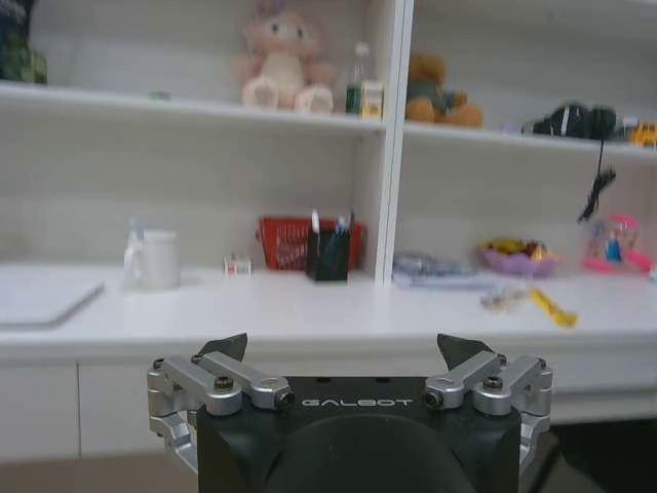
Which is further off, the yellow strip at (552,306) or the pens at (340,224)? pens
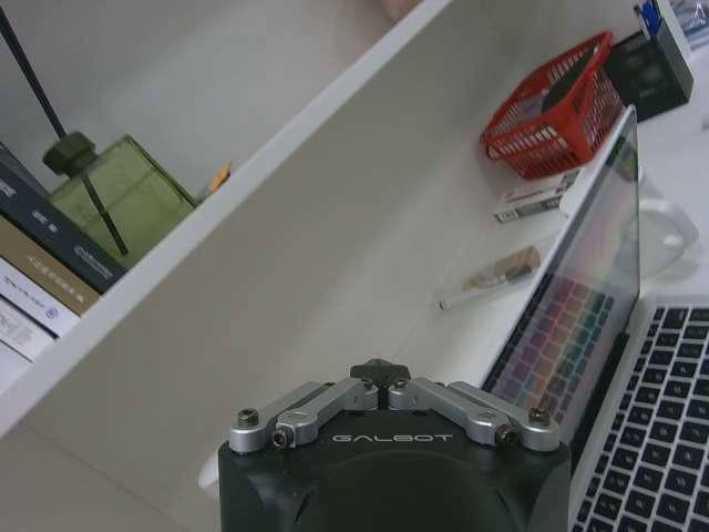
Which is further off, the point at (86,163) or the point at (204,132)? point at (204,132)
